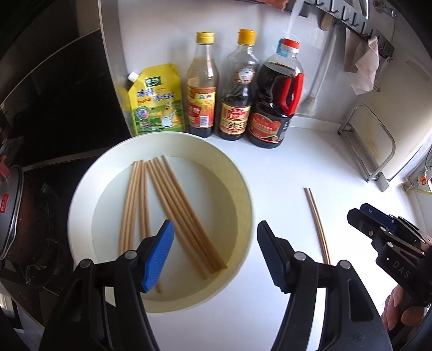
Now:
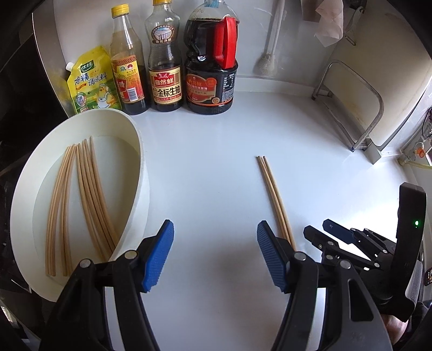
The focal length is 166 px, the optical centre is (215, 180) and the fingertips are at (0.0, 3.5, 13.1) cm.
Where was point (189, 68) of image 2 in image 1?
[258, 108]
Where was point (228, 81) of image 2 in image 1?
[287, 124]
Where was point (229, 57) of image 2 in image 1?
[294, 107]
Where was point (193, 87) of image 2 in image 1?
[259, 124]
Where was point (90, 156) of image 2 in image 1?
[168, 174]
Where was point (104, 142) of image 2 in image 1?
[179, 163]
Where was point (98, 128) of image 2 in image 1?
[172, 149]
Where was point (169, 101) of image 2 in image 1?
[236, 133]
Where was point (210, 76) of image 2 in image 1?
[276, 120]
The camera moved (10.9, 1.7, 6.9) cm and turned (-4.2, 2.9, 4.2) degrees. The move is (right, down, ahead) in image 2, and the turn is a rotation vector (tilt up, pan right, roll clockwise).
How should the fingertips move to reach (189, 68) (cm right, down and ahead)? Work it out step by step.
Same point in image 1: (258, 108)
Lens distortion: too large to triangulate
Depth by eye ≈ 23.8 cm
Right of the camera ≈ -4.5 cm
Down from the camera ≈ -19.7 cm
From the fingertips = (right, down, depth) - fingertips = (-4.5, -19.7, 23.8) - (0.0, 3.5, 13.1) = (-4.5, -23.2, 10.7) cm
Between the fingers? no
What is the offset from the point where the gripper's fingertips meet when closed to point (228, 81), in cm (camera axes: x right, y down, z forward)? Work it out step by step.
Same point in image 1: (287, 124)
Lens distortion: too large to triangulate
Depth by eye ≈ 25.7 cm
Right of the camera ≈ 2.3 cm
Down from the camera ≈ -17.9 cm
From the fingertips = (right, down, depth) - fingertips = (2.3, -17.9, 25.7) - (0.0, 3.5, 13.1) = (2.3, -21.4, 12.6) cm
Between the fingers? no
